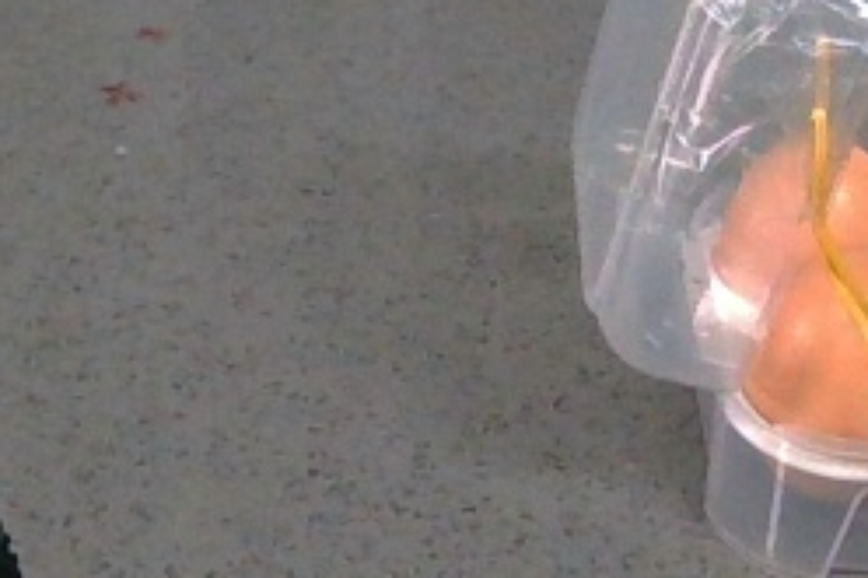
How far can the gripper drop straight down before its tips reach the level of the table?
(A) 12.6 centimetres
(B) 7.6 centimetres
A
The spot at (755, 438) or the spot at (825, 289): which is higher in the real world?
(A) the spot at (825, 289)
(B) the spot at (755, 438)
A
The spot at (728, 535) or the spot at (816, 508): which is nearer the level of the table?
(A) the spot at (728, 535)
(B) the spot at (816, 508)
A
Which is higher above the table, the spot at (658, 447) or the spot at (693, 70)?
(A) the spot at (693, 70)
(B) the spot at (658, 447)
A
